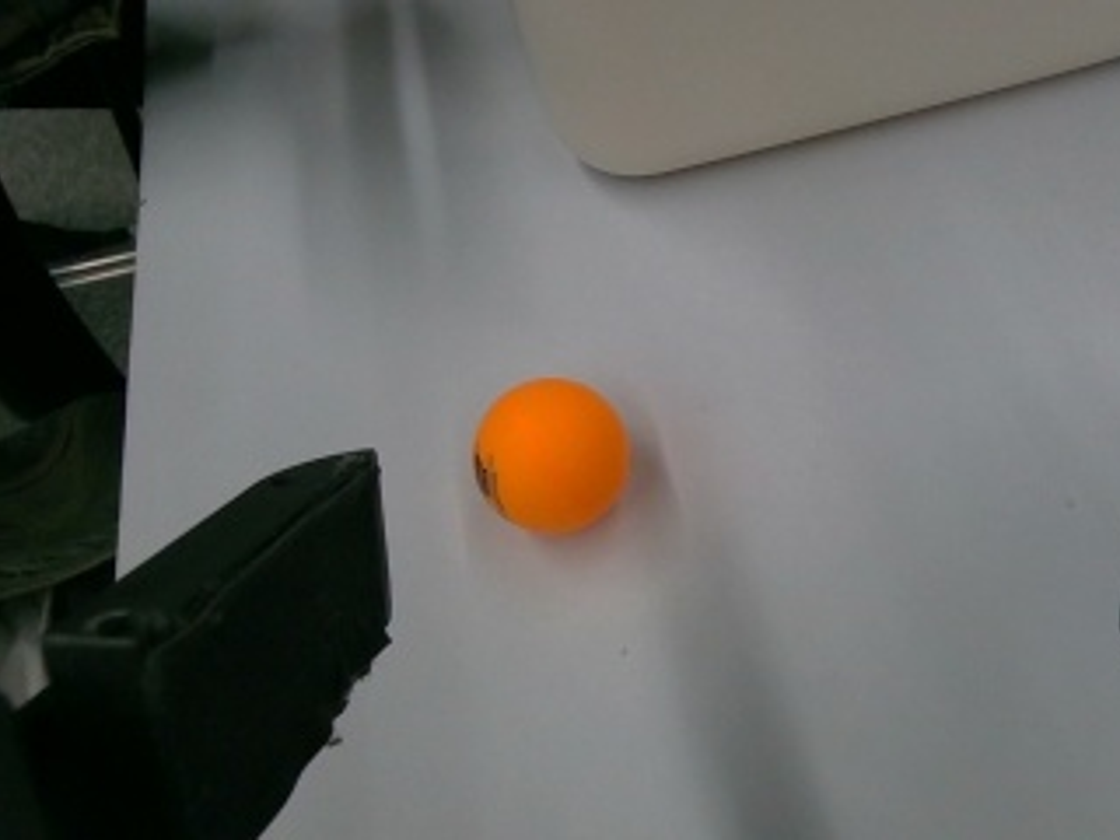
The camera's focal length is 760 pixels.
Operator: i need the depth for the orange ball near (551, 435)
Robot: About 18.5 cm
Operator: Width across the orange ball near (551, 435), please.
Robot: About 3.9 cm
